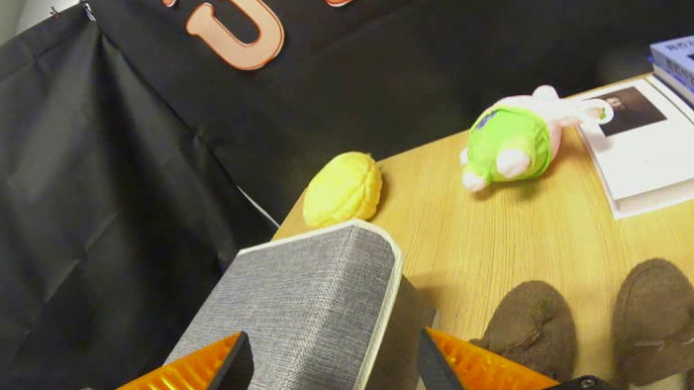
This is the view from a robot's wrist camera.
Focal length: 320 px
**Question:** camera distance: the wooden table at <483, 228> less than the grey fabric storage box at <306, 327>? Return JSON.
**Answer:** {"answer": false}

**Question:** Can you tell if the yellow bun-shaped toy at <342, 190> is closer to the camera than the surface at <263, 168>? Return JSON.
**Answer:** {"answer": true}

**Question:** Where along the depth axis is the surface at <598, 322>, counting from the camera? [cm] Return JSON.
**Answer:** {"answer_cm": 20.9}

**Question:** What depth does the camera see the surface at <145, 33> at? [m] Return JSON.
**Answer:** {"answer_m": 0.829}

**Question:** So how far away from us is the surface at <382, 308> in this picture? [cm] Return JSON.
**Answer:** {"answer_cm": 23.6}

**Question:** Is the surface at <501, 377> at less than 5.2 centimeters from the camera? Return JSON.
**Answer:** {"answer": false}

